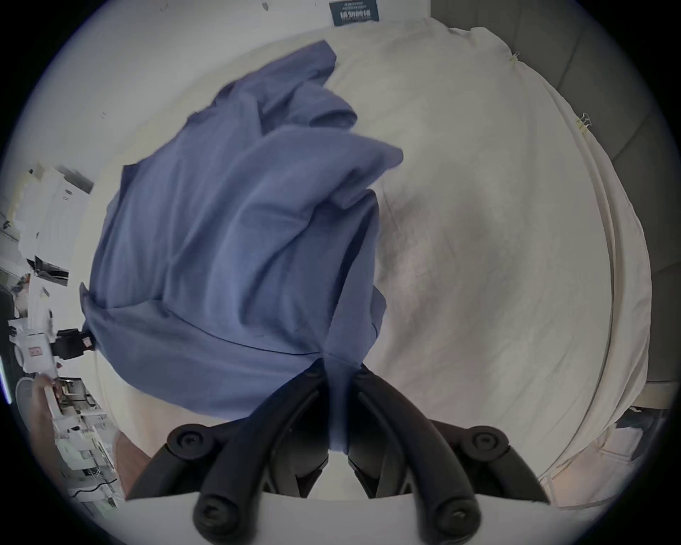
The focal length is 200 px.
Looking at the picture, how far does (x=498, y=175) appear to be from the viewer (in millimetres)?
111

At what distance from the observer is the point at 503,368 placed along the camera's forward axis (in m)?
0.093

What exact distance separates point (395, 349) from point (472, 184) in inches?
4.95

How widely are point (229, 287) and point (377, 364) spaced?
118 millimetres

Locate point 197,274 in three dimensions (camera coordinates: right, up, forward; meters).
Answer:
(-0.130, -0.001, 0.153)

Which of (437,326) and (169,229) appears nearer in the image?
(437,326)

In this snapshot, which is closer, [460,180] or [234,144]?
[460,180]

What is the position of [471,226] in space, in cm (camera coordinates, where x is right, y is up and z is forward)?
(8.7, 3.1, 11.3)

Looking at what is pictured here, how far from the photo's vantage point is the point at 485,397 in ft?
0.305

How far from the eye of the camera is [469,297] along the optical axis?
4.22 inches

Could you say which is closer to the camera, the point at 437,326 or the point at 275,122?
the point at 437,326

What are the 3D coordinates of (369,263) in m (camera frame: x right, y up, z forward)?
(0.017, 0.006, 0.119)

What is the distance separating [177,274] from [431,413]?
24.2 centimetres

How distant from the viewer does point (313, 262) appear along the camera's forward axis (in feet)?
0.425

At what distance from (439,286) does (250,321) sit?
13.3 cm

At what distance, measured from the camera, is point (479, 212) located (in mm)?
112

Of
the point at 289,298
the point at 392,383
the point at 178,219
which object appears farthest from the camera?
the point at 178,219

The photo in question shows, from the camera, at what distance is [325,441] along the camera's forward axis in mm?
77

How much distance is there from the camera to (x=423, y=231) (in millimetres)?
120

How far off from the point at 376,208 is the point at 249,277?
0.099 metres

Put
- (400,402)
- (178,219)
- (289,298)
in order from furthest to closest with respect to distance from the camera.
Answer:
(178,219) → (289,298) → (400,402)

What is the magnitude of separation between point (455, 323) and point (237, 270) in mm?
151

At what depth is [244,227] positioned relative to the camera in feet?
0.429
